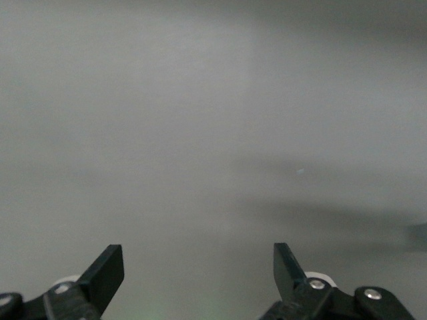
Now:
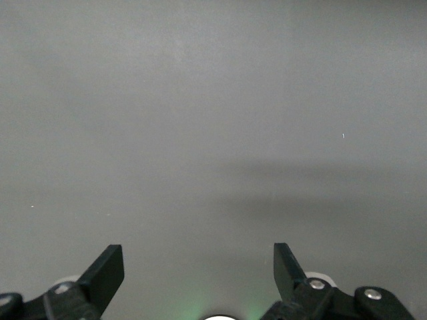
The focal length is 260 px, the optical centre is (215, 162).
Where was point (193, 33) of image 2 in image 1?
[153, 56]
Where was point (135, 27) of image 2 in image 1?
[96, 45]
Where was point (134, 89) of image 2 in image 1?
[93, 106]
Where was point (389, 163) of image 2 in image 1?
[348, 203]
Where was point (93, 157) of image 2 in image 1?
[51, 169]
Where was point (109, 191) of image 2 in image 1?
[65, 203]
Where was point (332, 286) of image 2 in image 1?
on the gripper
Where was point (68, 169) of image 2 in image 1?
[27, 178]
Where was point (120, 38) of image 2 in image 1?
[81, 55]
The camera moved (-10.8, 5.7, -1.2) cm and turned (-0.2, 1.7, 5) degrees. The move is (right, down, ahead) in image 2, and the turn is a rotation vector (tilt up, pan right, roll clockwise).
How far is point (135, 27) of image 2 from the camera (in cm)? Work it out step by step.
In image 1: (96, 45)
Lens distortion: small
With the camera's turn undone = (96, 45) rotated by (0.2, -1.7, -5) degrees = (76, 54)
Shift in x = 76 − 135 = -59 px
Pixels from centre = 76 − 215 = -139 px
Depth = (focal length × move right − pixels from centre × move ahead) / shift = (260 × (-10.8) − (-139) × (-1.2)) / (-59) = (-2808 − 166.8) / (-59) = -2974.8 / (-59) = 50.4 cm
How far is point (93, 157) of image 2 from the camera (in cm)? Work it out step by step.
In image 1: (51, 169)
Lens distortion: small
With the camera's turn undone = (51, 169) rotated by (0.2, -1.7, -5) degrees = (41, 183)
Shift in x = 41 − 93 = -52 px
Pixels from centre = 41 − 215 = -174 px
Depth = (focal length × move right − pixels from centre × move ahead) / shift = (260 × (-10.8) − (-174) × (-1.2)) / (-52) = (-2808 − 208.8) / (-52) = -3016.8 / (-52) = 58.0 cm
